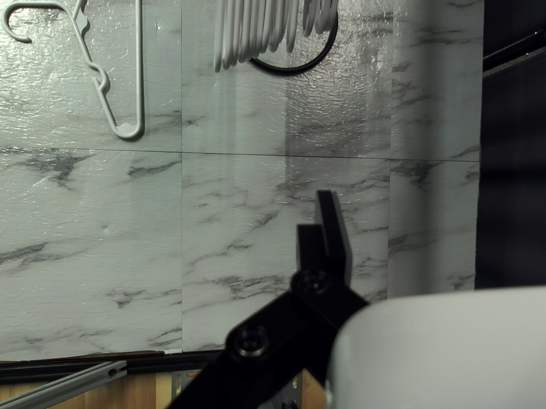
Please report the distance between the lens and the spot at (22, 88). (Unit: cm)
Maybe 51.2 cm.

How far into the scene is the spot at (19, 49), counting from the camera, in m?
Estimated at 0.509 m.

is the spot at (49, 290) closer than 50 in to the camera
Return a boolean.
True

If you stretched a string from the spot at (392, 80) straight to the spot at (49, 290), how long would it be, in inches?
22.3 in or so.

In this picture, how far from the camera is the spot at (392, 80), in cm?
61.2 cm from the camera.

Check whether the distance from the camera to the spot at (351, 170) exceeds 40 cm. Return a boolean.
True

